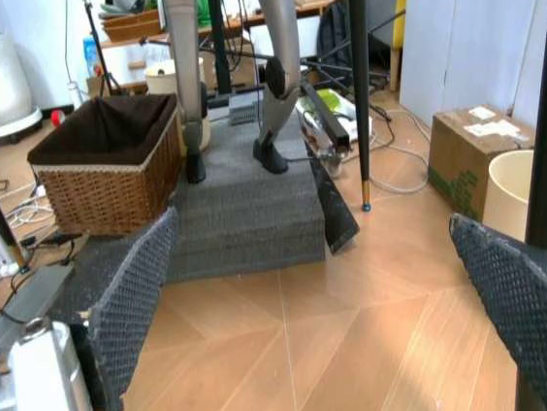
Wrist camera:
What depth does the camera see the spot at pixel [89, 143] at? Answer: 47.3 in, roughly.
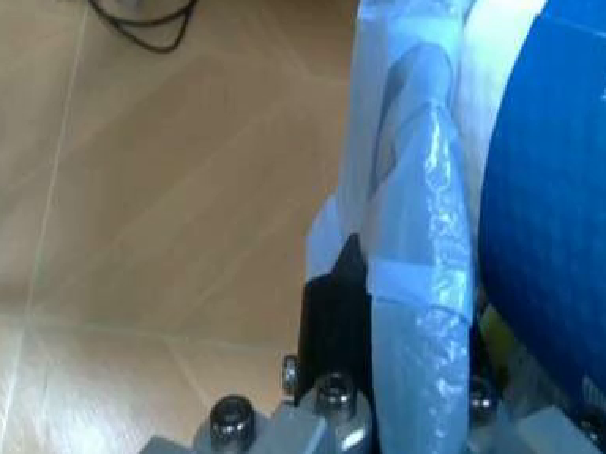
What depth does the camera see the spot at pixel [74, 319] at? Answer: 32.2 in, roughly.
